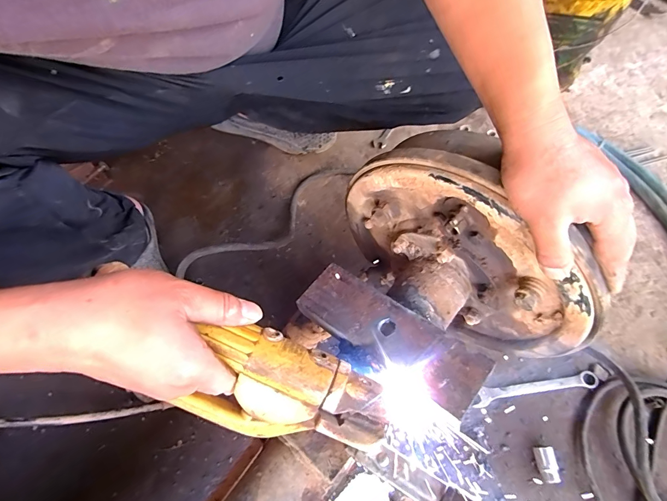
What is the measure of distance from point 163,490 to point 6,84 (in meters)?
0.48

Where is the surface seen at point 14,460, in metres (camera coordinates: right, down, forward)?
(-0.429, 0.283, 0.484)

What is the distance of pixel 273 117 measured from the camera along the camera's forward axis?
0.65 metres

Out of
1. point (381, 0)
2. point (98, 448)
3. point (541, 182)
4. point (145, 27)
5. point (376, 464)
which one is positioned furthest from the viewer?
point (98, 448)

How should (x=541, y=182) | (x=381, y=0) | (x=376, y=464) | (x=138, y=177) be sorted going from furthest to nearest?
(x=138, y=177) > (x=381, y=0) > (x=376, y=464) > (x=541, y=182)

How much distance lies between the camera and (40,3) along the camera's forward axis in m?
0.17

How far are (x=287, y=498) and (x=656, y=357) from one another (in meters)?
0.56

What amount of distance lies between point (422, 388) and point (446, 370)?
2.8 cm

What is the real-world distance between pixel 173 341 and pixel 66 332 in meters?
0.06

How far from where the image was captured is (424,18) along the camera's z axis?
0.43 m

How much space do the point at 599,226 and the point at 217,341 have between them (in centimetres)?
29.8

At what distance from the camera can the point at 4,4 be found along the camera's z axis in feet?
0.53

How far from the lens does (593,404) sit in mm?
504

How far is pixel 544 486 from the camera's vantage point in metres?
0.46

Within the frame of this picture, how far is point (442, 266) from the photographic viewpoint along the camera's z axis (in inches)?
15.63

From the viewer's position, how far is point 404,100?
0.48 m

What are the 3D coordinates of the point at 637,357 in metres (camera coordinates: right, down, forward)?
(0.451, 0.159, 0.534)

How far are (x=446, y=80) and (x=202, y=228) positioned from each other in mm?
468

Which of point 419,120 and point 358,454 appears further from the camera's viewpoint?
point 419,120

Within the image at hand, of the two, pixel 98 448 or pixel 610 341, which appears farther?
pixel 610 341

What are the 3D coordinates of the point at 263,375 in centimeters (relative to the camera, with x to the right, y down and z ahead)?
(-5.2, 9.3, 26.8)

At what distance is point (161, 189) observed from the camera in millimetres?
700

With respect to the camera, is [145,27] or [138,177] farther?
[138,177]
